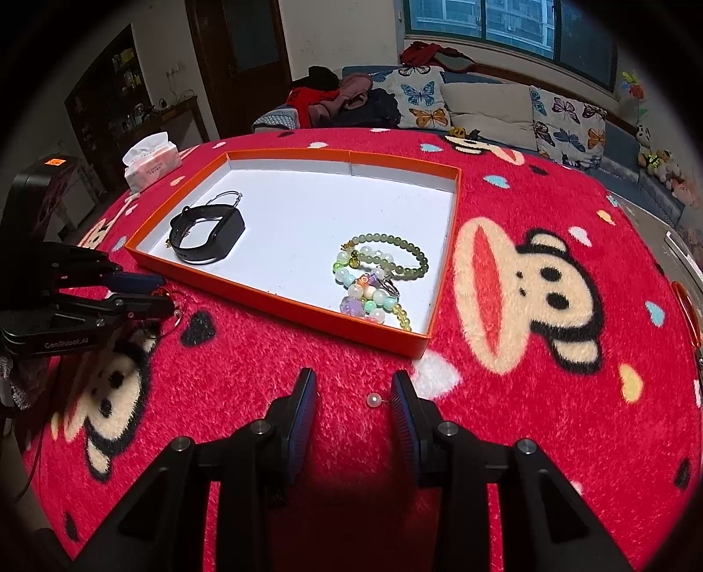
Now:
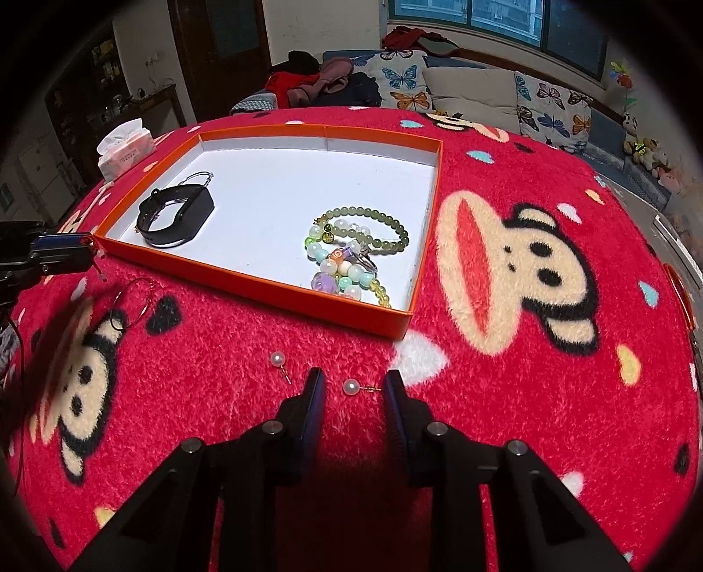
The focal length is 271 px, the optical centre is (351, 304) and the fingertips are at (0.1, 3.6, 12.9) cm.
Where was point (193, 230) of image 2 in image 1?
[225, 249]
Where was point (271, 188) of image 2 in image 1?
[299, 211]
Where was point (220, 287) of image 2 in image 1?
[254, 305]
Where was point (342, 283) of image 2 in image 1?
[367, 306]
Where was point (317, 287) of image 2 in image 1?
[345, 310]
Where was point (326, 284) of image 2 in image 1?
[353, 308]
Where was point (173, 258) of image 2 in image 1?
[207, 276]
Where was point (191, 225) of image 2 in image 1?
[223, 244]
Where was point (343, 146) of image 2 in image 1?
[367, 171]
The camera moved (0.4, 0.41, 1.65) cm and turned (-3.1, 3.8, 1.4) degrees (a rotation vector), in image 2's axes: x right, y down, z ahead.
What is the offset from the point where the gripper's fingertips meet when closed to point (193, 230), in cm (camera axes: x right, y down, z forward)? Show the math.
Same point in image 1: (225, 249)
Lens distortion: too large to triangulate
Estimated depth ≈ 18.6 cm
Right of the camera ≈ -12.8 cm
Down from the camera ≈ -6.0 cm
From the fingertips = (right, down, depth) - fingertips = (-12.8, -6.0, 18.6) - (0.1, 3.6, 12.9) = (-12.9, -9.6, 5.7) cm
Is that point where the fingertips would close? no
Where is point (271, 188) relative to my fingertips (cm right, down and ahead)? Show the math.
Same point in image 1: (299, 211)
Lens distortion: too large to triangulate
Estimated depth ≈ 21.6 cm
Right of the camera ≈ -7.1 cm
Down from the camera ≈ -10.2 cm
From the fingertips = (right, down, depth) - fingertips = (-7.1, -10.2, 21.6) - (0.1, 3.6, 12.9) = (-7.2, -13.8, 8.7) cm
Is that point where the fingertips would close? no
